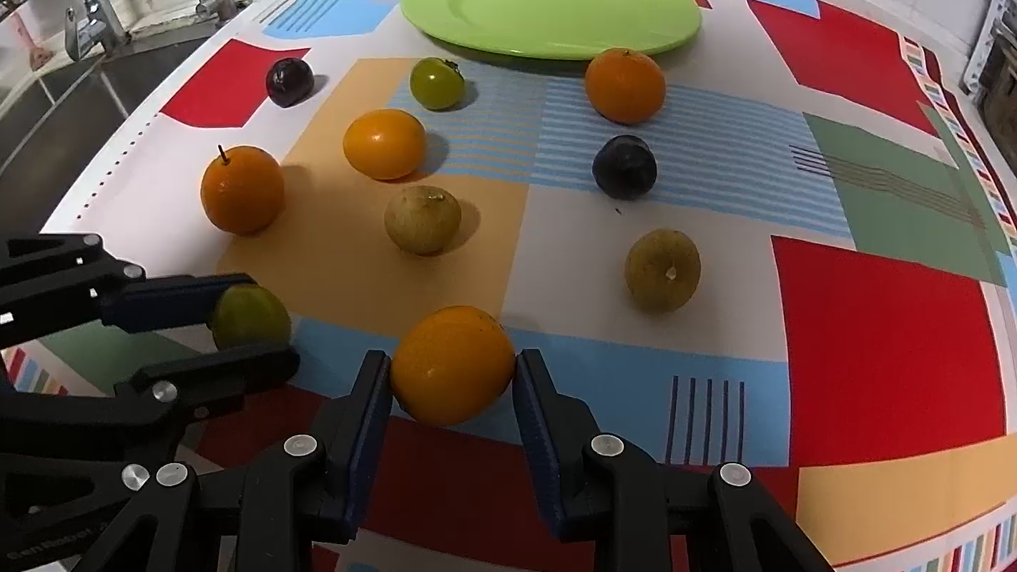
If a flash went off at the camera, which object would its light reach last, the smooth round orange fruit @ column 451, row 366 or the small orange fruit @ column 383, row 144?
the small orange fruit
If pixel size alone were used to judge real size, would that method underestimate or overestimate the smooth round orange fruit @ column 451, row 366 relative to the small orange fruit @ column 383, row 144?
overestimate
